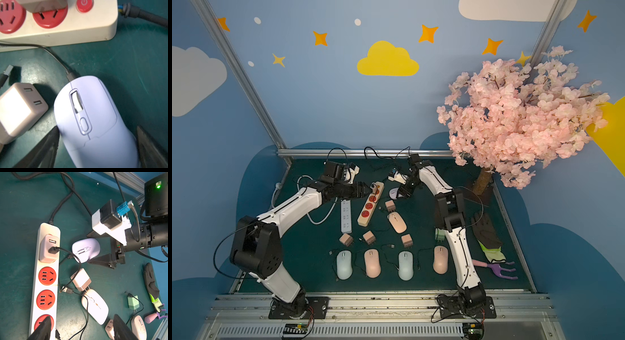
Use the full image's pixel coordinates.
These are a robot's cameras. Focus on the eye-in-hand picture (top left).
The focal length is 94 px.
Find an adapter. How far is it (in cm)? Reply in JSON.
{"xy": [42, 5], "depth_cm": 8.8}
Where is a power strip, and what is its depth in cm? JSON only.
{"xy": [54, 36], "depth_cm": 10.4}
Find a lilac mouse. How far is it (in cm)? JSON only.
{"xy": [91, 116], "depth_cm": 7.9}
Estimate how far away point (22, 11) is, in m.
0.100
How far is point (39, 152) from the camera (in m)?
0.062
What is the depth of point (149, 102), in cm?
10.9
